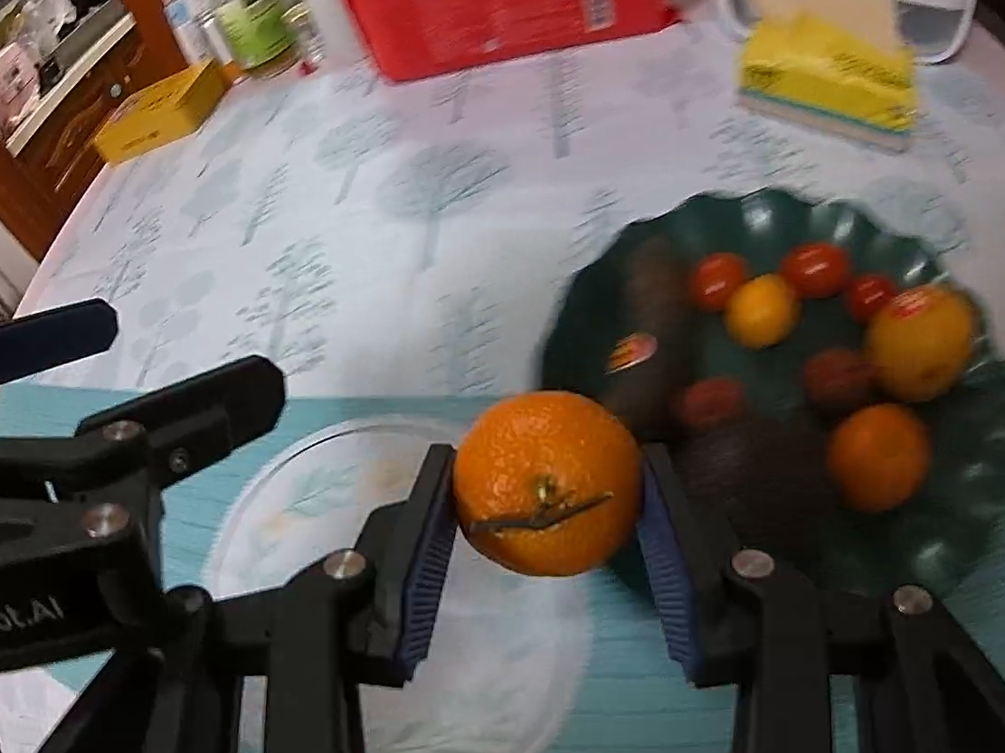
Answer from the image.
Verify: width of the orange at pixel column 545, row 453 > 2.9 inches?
no
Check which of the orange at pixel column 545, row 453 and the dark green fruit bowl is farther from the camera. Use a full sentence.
Checking the orange at pixel column 545, row 453 against the dark green fruit bowl, the farther from the camera turns out to be the dark green fruit bowl.
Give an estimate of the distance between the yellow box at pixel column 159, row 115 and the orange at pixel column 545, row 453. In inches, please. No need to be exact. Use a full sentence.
Measured point to point, the yellow box at pixel column 159, row 115 and the orange at pixel column 545, row 453 are 26 inches apart.
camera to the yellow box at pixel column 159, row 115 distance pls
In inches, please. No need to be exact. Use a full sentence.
In this image, the depth of the yellow box at pixel column 159, row 115 is roughly 20 inches.
